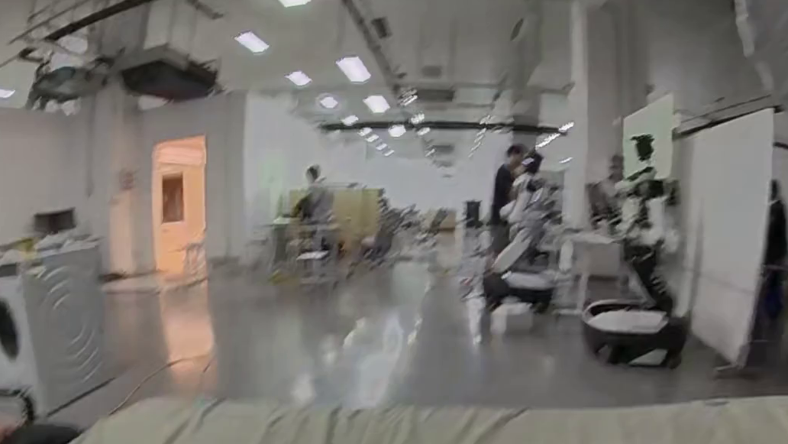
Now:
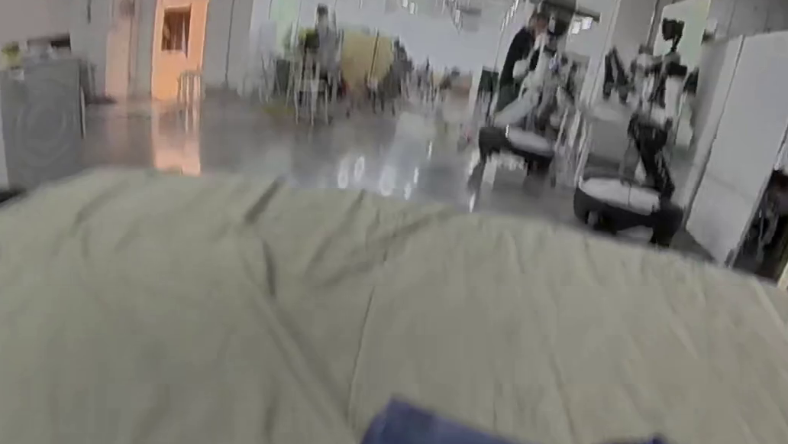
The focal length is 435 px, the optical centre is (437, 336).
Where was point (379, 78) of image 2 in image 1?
[373, 234]
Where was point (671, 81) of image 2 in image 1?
[654, 201]
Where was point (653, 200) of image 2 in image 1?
[659, 319]
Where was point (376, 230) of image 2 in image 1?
out of view
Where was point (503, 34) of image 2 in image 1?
[478, 165]
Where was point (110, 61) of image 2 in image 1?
[114, 235]
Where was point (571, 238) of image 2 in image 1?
[609, 420]
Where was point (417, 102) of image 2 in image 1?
[410, 251]
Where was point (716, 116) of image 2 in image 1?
[698, 213]
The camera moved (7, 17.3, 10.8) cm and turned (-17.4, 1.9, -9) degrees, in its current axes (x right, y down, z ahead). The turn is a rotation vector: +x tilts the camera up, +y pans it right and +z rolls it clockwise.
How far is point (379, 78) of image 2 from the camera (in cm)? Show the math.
In image 1: (373, 234)
Lens distortion: too large to triangulate
Depth ≈ 580.6 cm
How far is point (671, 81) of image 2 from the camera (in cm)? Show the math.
In image 1: (654, 201)
Lens distortion: too large to triangulate
Depth ≈ 201.8 cm
